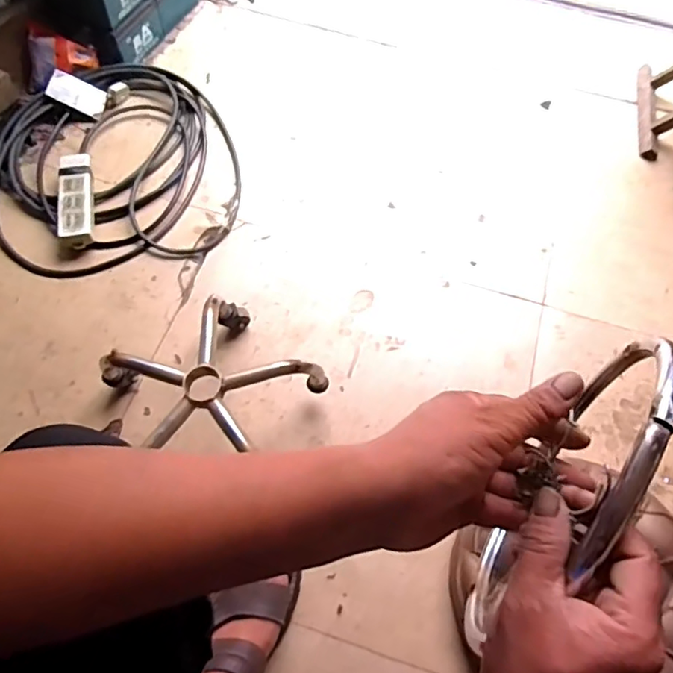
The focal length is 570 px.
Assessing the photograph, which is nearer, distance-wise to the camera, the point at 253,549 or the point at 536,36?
the point at 253,549

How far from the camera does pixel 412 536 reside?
1.065 feet

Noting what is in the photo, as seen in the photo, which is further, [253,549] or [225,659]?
[225,659]

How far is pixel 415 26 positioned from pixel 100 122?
806mm

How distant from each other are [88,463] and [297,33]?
1361 millimetres

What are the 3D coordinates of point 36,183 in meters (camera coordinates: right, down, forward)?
(-0.553, -0.283, 1.054)

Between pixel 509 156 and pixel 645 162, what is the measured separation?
28.5 cm

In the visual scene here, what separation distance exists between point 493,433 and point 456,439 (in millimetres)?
21

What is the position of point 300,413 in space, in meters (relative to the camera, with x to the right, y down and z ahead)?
(-0.057, 0.121, 0.903)

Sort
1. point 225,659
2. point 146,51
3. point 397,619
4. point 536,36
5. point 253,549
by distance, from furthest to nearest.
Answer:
point 536,36 > point 146,51 > point 397,619 > point 225,659 > point 253,549

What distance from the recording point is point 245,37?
1343 mm

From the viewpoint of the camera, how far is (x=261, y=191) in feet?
3.607

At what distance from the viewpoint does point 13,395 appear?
0.900 m

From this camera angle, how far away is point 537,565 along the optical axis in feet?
1.052

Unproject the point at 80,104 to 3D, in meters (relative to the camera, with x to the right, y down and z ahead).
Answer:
(-0.520, -0.471, 1.158)

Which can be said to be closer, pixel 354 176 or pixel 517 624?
pixel 517 624

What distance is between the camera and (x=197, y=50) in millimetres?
1294

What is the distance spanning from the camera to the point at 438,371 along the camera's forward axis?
954 mm

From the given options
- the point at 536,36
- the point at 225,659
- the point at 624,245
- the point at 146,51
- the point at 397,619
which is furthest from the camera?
the point at 536,36

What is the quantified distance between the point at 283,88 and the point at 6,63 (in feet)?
1.814

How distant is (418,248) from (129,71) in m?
0.740

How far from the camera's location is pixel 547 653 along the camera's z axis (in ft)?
0.996

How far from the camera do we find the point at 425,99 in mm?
1269
